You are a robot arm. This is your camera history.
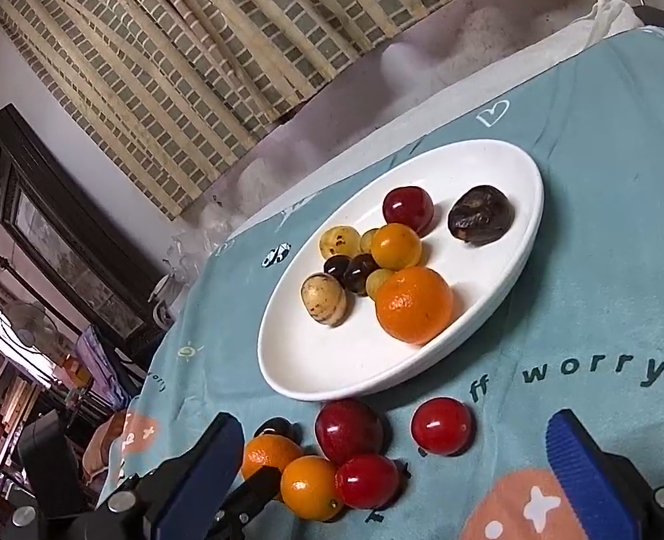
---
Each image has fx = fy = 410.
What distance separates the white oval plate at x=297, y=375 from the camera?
About 29.2 centimeters
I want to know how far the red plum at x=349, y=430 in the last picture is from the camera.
About 20.5 centimeters
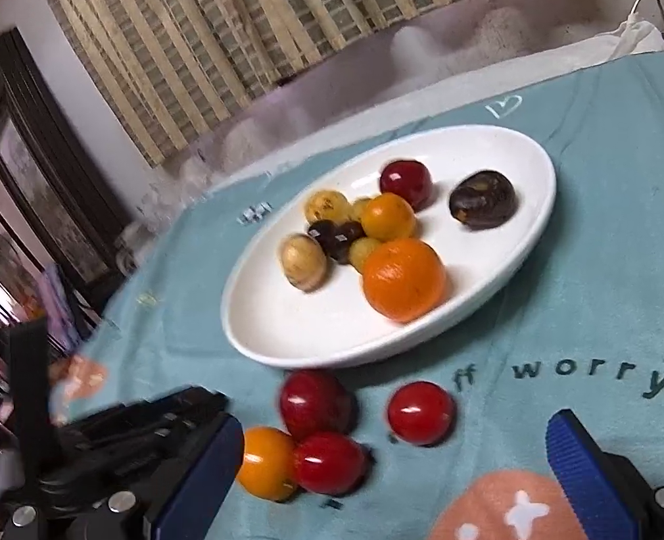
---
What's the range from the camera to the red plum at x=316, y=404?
About 18.9 centimeters
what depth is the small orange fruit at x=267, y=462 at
About 17.5 centimeters
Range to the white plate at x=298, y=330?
About 27.8 centimeters
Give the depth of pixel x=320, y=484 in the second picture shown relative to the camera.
About 16.3 centimeters
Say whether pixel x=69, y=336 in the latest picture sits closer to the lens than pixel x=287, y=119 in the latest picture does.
No
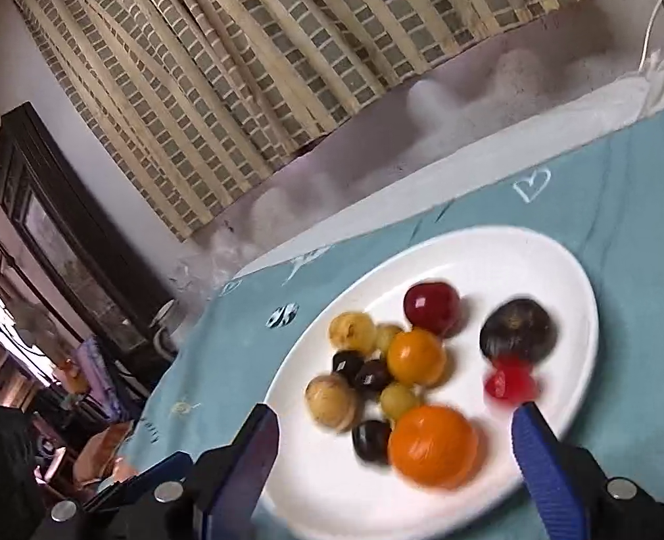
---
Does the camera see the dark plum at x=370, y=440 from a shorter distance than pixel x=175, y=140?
Yes
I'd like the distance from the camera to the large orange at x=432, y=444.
About 17.2 centimeters
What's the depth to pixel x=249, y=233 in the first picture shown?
About 77.1 centimeters
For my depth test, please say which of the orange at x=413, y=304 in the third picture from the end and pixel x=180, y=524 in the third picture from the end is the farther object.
The orange at x=413, y=304 in the third picture from the end
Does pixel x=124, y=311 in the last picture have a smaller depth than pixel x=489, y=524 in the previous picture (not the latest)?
No
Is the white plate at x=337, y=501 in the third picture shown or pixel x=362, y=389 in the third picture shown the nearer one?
The white plate at x=337, y=501 in the third picture shown
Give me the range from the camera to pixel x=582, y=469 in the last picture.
About 6.9 centimeters
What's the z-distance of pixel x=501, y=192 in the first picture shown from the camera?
About 28.2 centimeters
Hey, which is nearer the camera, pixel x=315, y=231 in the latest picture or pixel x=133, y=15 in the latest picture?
Pixel x=315, y=231 in the latest picture
